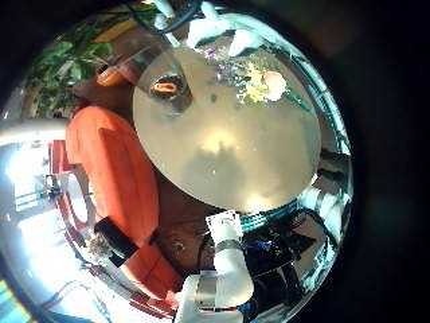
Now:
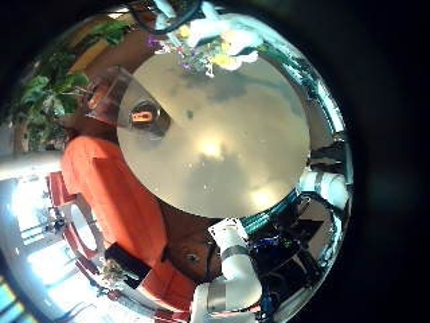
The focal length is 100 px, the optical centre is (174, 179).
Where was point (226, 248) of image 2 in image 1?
[221, 241]
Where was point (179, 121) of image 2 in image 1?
[201, 102]
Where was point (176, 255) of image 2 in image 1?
[164, 240]
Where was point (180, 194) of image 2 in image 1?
[188, 174]
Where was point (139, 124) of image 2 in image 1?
[160, 94]
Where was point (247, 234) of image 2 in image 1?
[243, 232]
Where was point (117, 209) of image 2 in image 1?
[116, 183]
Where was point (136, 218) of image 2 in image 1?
[133, 196]
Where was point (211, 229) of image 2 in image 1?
[208, 219]
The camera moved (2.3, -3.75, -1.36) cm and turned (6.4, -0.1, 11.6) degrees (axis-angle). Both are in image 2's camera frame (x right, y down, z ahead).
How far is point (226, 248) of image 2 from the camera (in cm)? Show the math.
Same point in image 1: (221, 241)
Lens distortion: too large to triangulate
Estimated depth ≈ 27.1 cm
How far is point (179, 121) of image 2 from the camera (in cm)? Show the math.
Same point in image 1: (201, 102)
Lens distortion: too large to triangulate
Estimated depth ≈ 32.1 cm
